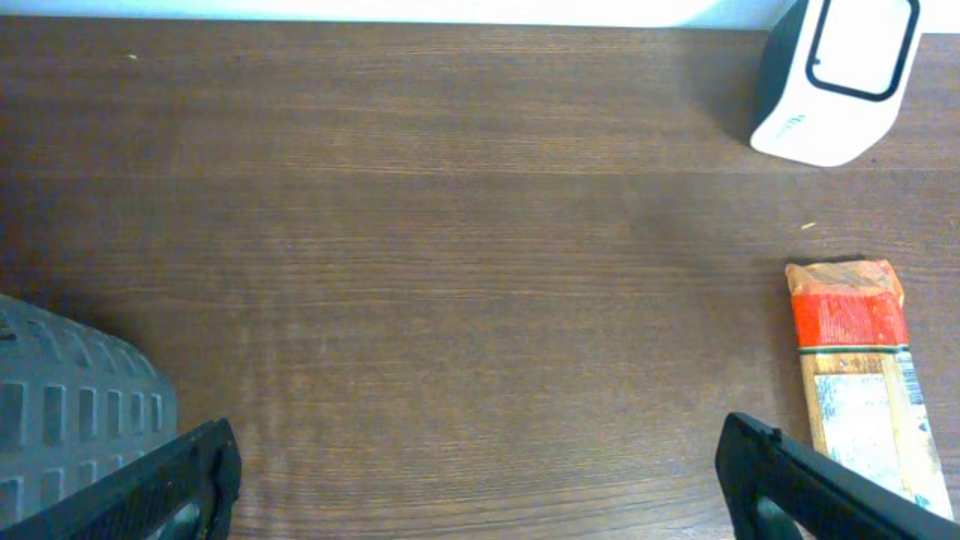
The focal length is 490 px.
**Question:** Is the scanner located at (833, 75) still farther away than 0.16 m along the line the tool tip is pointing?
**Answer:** yes

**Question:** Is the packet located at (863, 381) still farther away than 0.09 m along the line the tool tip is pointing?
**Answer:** yes

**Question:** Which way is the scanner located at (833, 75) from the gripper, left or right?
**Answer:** right

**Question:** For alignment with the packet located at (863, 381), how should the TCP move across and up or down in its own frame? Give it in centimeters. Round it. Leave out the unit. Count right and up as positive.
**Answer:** (28, -16)

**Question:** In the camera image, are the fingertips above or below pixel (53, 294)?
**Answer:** below

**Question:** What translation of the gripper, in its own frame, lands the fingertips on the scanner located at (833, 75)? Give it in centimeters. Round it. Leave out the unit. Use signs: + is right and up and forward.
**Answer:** (27, 4, 33)

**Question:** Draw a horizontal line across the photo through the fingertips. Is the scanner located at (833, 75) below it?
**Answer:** no

